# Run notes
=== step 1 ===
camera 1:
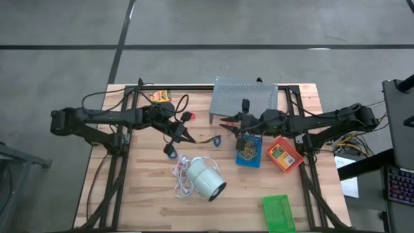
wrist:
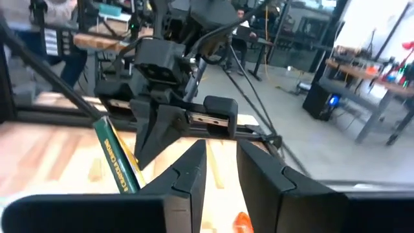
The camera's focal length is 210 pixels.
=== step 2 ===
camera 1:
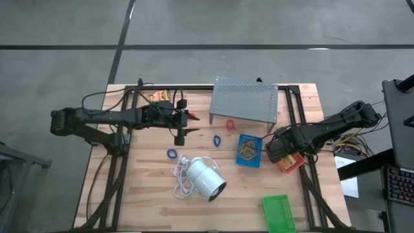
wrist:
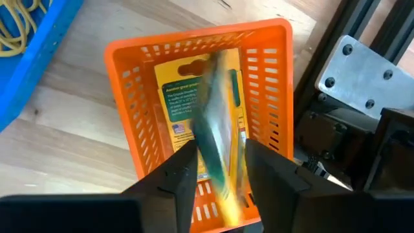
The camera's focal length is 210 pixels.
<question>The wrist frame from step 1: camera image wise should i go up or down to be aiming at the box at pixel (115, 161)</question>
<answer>down</answer>
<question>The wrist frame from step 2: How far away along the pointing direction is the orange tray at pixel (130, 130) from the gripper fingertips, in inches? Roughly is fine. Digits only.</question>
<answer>1</answer>
